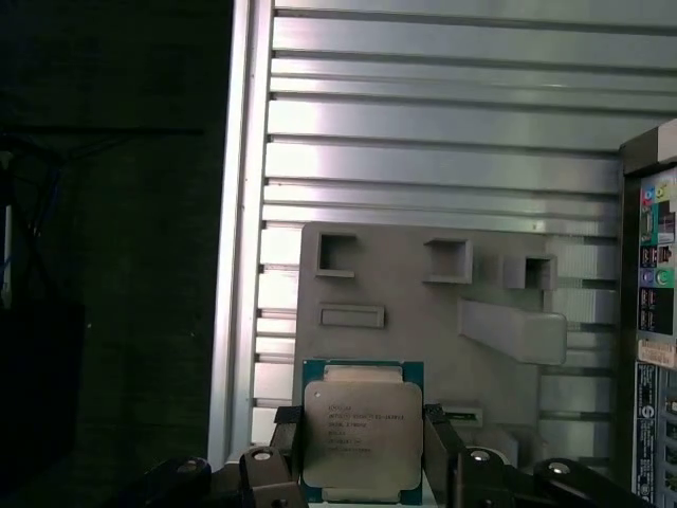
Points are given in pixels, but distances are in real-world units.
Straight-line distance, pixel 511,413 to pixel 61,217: 51.9 inches.
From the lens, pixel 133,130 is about 46.9 inches away.
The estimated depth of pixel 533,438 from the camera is 13.8 inches.
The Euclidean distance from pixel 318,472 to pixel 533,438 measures 10.8 inches.
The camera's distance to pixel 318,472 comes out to 5.9 inches.
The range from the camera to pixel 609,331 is 14.9 inches.
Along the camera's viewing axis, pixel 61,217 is 48.4 inches out.
